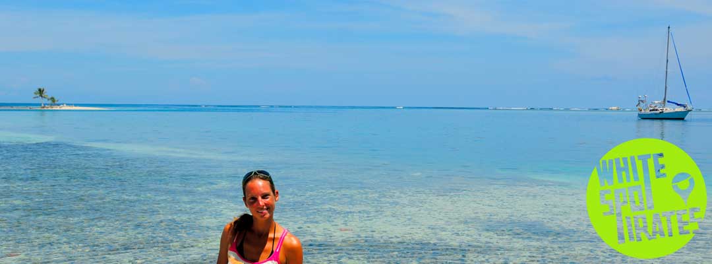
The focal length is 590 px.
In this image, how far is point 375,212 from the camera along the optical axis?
11.7 meters

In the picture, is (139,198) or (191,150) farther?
(191,150)

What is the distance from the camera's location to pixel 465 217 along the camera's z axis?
11273 mm

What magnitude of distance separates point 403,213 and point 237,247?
7697 mm

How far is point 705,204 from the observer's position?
1288 cm

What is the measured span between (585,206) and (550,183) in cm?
382

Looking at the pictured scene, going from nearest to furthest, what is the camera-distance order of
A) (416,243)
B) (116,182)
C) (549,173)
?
(416,243), (116,182), (549,173)

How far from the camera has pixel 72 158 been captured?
2144 centimetres

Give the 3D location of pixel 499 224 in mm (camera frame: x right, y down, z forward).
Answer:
(2595, 1677, 10625)

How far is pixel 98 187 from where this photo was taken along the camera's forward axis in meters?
14.3

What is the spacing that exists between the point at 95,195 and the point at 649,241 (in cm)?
1117

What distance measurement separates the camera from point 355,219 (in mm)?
11000

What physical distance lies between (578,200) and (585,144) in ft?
75.0

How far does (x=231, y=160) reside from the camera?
73.1 feet

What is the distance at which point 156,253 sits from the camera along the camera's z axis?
8.55 metres

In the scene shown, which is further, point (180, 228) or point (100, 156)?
point (100, 156)

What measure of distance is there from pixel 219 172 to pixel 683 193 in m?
12.9

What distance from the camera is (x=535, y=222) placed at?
35.6ft

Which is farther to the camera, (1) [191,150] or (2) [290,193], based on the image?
(1) [191,150]

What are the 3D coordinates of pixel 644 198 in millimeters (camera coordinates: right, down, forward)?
(6725, 1545, 13688)

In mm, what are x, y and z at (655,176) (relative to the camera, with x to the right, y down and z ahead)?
(9603, 1426, 18812)

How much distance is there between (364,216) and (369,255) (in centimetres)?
272

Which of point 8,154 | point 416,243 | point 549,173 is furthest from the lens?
point 8,154
